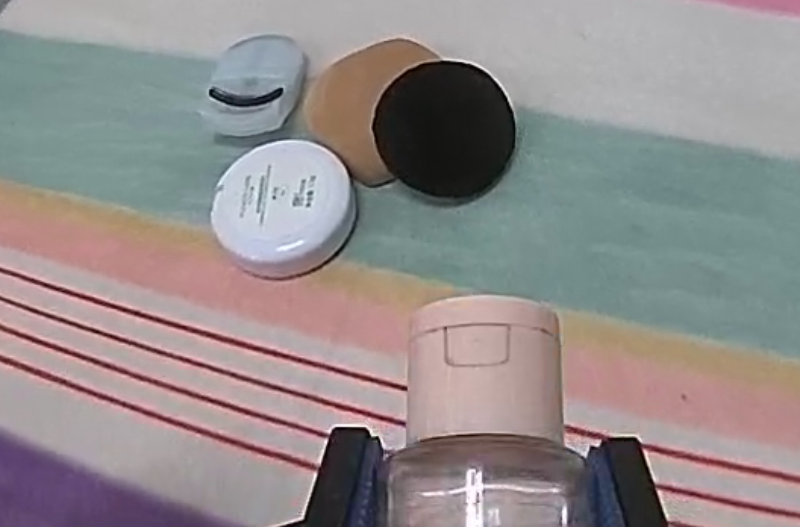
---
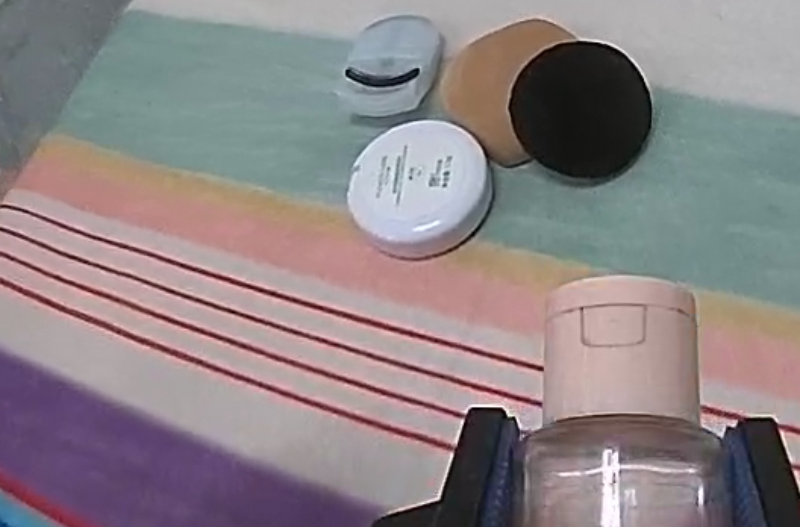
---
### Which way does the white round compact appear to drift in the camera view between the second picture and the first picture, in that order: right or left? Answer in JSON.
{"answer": "left"}

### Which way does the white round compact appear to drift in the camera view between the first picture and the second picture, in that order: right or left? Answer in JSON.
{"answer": "right"}

